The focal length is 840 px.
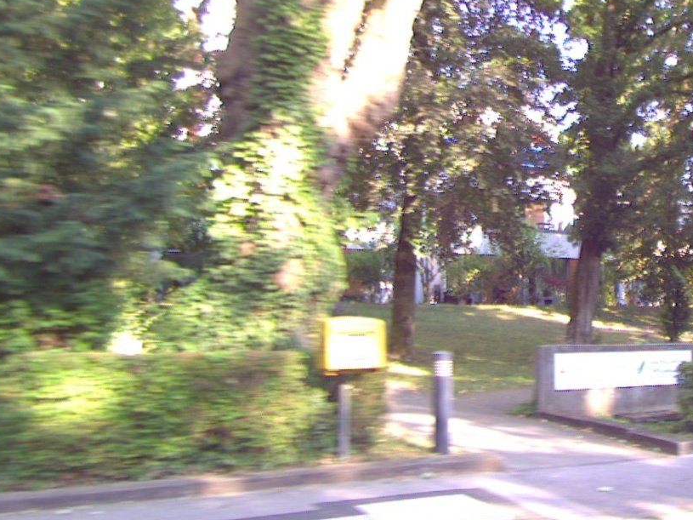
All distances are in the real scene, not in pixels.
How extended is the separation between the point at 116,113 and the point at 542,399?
6413mm

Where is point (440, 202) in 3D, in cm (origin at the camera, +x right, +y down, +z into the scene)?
(276, -163, 2446)

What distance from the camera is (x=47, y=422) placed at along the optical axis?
7109 mm

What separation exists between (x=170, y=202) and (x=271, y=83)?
152 centimetres

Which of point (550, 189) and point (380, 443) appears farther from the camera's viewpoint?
point (550, 189)

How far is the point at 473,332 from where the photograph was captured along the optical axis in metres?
23.2

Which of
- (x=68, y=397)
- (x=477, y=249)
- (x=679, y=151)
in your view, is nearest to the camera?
(x=68, y=397)

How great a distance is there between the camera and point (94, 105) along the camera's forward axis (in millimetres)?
8115

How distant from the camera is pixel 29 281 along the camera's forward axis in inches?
348

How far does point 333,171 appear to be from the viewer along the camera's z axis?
9.19 metres

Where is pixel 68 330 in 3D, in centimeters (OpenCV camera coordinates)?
(-249, 64, 845)

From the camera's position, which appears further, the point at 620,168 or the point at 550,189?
the point at 550,189

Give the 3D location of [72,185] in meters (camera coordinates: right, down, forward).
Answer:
(-2.45, -0.64, 8.52)

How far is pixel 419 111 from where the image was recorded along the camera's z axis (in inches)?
618

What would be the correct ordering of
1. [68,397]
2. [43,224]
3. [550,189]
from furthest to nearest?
[550,189] → [43,224] → [68,397]

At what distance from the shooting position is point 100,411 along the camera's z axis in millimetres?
7135

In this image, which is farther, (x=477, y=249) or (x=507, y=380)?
(x=477, y=249)

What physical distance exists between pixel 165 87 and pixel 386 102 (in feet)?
8.51

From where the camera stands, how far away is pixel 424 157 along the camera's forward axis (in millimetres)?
17984

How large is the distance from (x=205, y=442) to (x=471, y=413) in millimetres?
4769

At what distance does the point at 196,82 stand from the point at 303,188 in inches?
83.0

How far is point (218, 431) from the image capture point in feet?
25.1

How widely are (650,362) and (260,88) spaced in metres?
7.03
